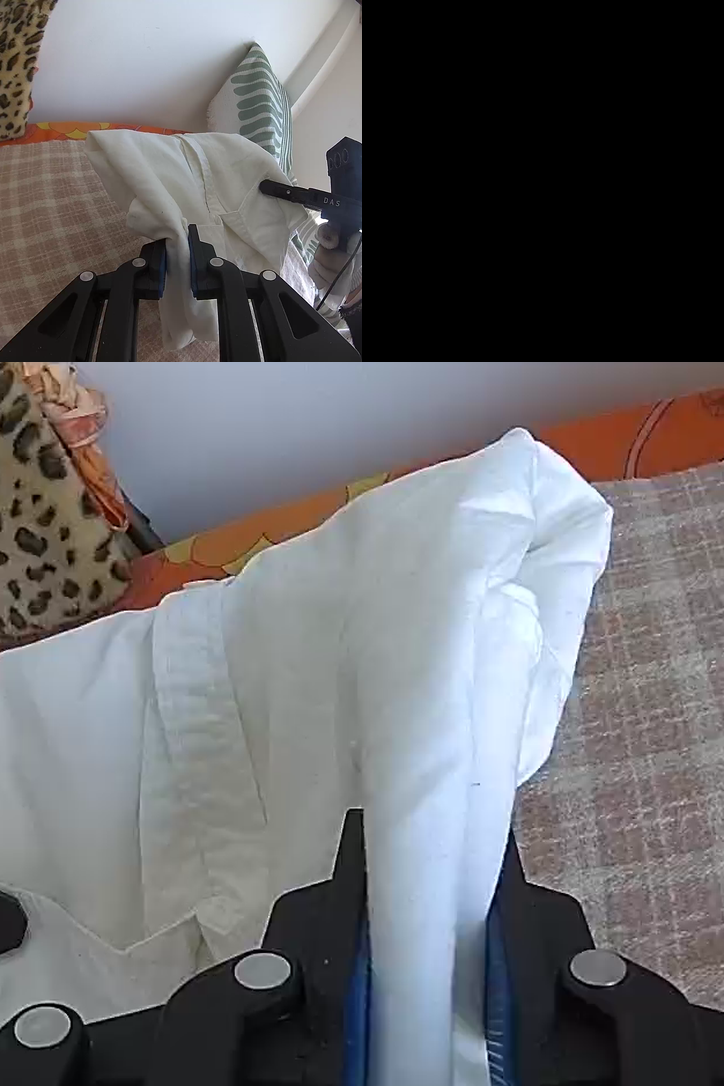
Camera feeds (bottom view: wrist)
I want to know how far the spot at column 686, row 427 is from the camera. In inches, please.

Looks like 12.7 in.

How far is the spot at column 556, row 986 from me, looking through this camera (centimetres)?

Close to 7.8 cm.

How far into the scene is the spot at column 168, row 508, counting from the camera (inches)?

The spot at column 168, row 508 sits about 19.5 in away.

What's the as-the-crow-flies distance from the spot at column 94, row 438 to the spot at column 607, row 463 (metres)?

About 0.333 m, straight-line.

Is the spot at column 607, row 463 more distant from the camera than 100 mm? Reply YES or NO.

YES

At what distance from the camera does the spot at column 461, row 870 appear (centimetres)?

The depth is 9.9 cm.

